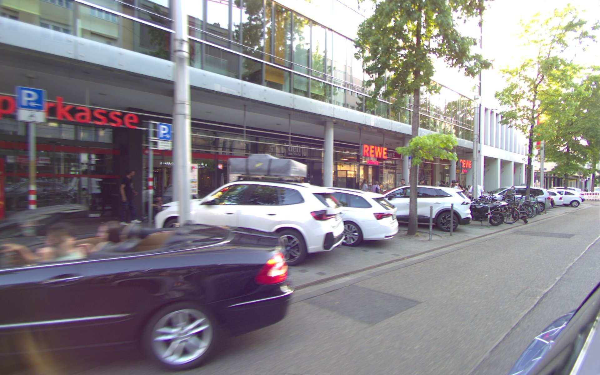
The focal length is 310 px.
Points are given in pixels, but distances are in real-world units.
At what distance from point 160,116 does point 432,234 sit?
33.0 ft

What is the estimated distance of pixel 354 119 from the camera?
13.5 meters

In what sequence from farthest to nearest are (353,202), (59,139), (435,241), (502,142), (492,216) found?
(502,142)
(492,216)
(59,139)
(435,241)
(353,202)

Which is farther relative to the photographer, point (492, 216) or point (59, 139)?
point (492, 216)

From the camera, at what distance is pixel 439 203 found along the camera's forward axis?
11.1 metres

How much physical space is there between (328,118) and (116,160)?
860 cm

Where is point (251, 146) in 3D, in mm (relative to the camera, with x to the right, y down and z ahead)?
(-2538, -2070, 17565)

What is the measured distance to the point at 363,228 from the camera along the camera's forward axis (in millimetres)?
7942

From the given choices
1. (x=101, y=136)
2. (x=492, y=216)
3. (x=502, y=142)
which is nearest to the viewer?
(x=492, y=216)

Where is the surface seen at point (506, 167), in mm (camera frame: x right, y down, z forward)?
(19926, -1506, 29339)

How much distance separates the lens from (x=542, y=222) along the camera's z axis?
45.1 feet

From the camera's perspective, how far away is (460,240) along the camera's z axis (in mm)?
9173

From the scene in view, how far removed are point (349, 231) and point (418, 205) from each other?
445 centimetres

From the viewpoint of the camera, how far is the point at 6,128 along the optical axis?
10.0m

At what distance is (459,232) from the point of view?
10.7m

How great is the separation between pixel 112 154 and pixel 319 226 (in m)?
9.35

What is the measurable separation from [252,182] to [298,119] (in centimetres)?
671

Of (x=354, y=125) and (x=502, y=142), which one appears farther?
(x=502, y=142)

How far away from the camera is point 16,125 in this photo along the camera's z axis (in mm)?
10135

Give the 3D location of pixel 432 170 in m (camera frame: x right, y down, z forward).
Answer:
(11.44, -1.06, 25.95)

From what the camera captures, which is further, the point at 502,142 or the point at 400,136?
the point at 502,142

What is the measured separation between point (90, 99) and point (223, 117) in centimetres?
442

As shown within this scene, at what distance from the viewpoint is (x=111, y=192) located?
12928 mm
